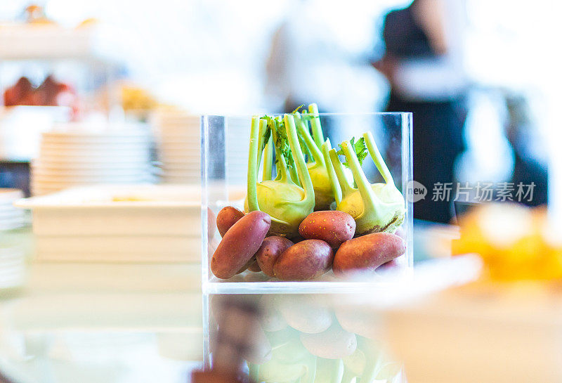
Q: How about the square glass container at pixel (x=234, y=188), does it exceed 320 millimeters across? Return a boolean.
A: false
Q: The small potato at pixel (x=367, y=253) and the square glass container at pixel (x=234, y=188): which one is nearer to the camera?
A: small potato
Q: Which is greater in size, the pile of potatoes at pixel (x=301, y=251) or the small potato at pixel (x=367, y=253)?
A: pile of potatoes
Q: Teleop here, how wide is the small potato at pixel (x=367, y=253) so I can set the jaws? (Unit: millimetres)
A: 43
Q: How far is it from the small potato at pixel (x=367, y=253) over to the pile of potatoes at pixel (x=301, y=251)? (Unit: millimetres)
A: 79
